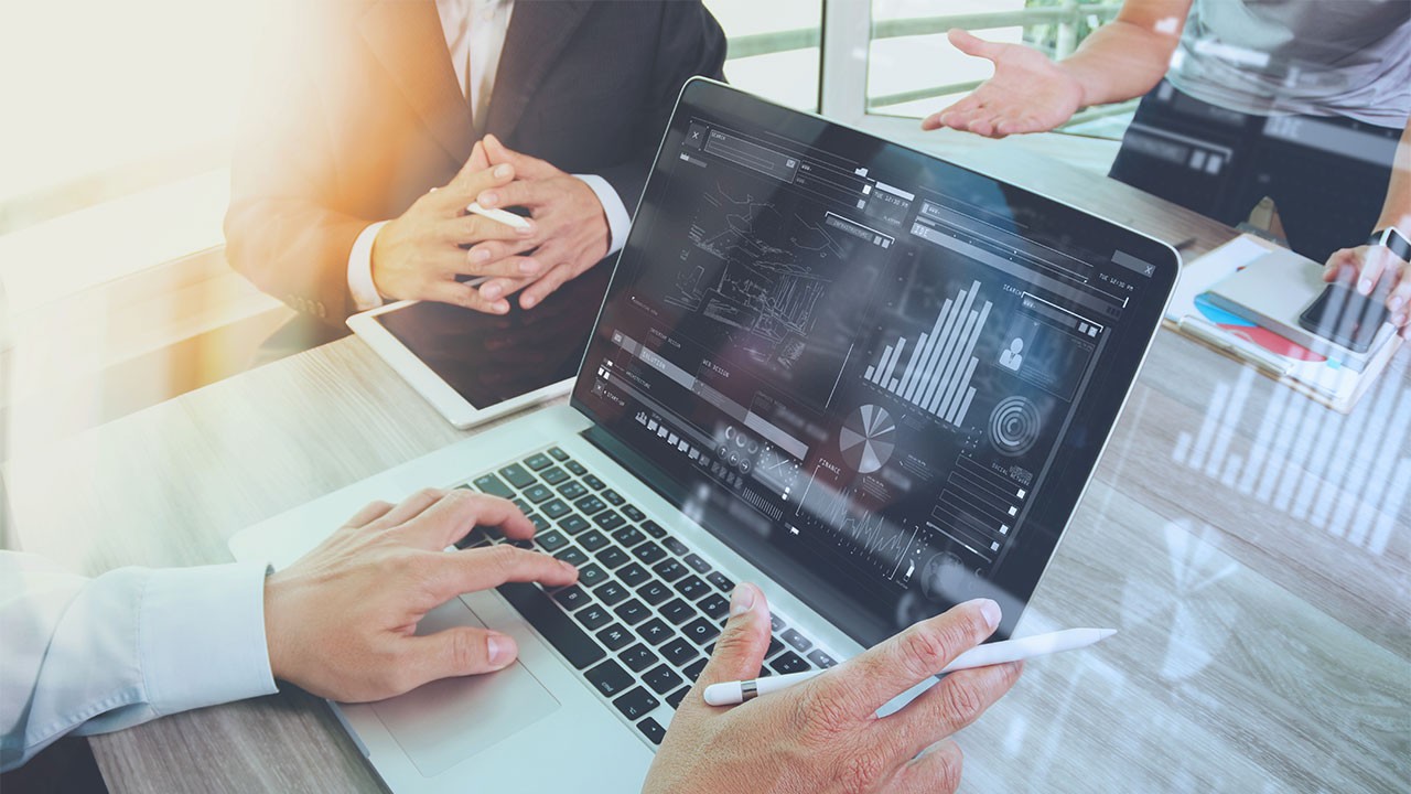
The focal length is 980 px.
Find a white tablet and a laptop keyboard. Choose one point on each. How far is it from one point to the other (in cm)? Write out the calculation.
White tablet: pixel (485, 350), depth ≈ 68.4 cm
Laptop keyboard: pixel (623, 591), depth ≈ 48.8 cm
Gap across the image ≈ 17.2 cm
Depth gap = 68.4 - 48.8 = 19.6 cm
Straight-line distance = √(gap across the image² + depth gap²) = √(17.2² + 19.6²) = 26.1 cm
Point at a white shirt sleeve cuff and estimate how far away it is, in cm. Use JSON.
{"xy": [203, 636], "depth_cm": 44.1}
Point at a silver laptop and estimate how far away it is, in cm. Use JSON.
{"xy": [774, 440], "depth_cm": 50.7}
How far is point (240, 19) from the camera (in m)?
0.905
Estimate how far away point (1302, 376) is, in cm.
63.7
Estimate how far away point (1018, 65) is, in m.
0.929
